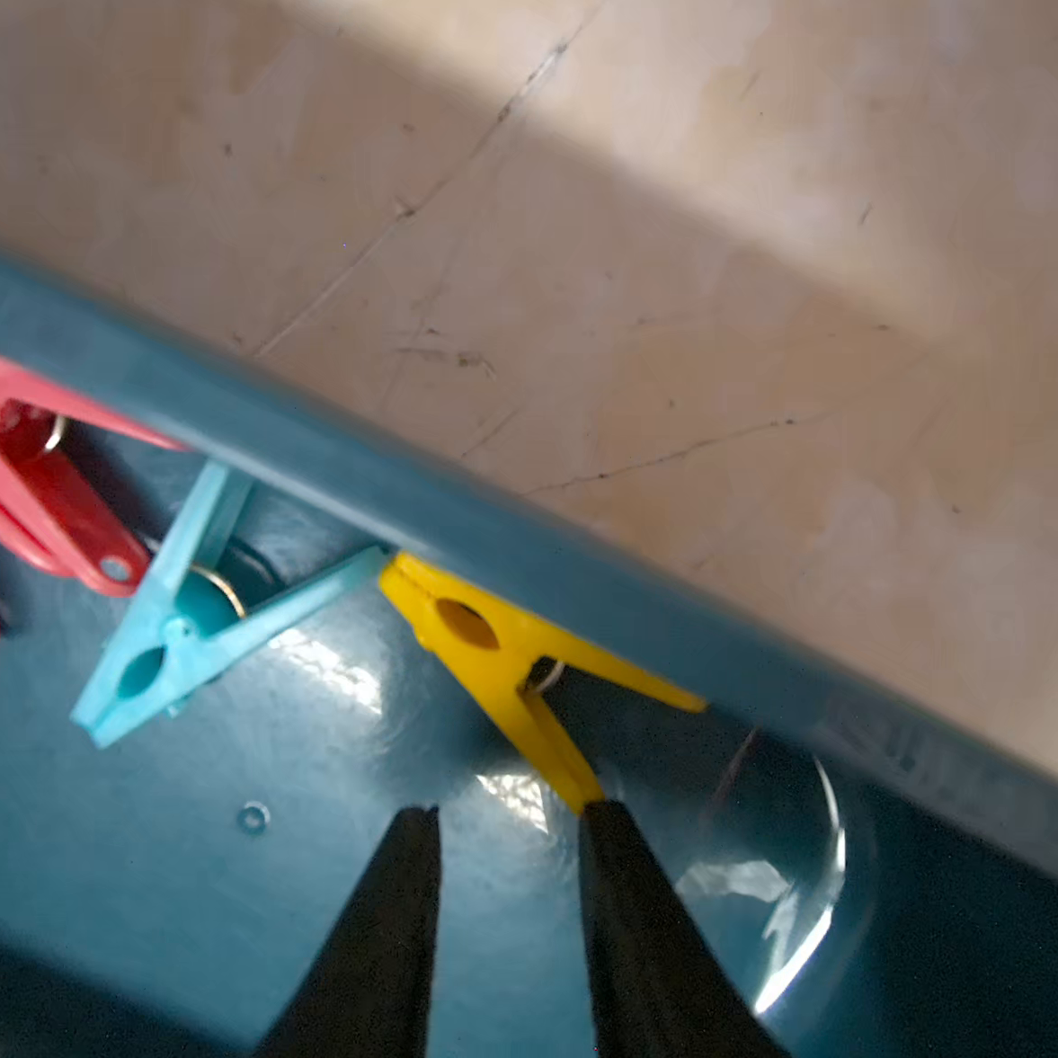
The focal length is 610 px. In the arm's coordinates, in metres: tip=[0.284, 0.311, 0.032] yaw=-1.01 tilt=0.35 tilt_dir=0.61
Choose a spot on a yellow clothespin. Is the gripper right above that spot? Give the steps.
Yellow clothespin: pixel (512, 662)
Going straight down, the gripper lands at: (504, 786)
Gap right in the picture: about 0.002 m
Gap up in the picture: about 0.027 m
Picture right, in the arm's axes = (cos(yaw), sin(yaw)) = (cos(-1.01), sin(-1.01)) = (0.532, -0.847)
Picture up, in the arm's axes = (-sin(yaw), cos(yaw)) = (0.847, 0.532)
Move = gap right * picture right + gap up * picture up = 0.002 * (0.532, -0.847) + 0.027 * (0.847, 0.532) = (0.024, 0.013) m
Goal = tip + move = (0.284, 0.311) + (0.024, 0.013) = (0.308, 0.324) m
Length of the move = sqrt(0.024^2 + 0.013^2) = 0.027 m
Lined up (within 0.02 m)? 0.027 >= 0.02, so no
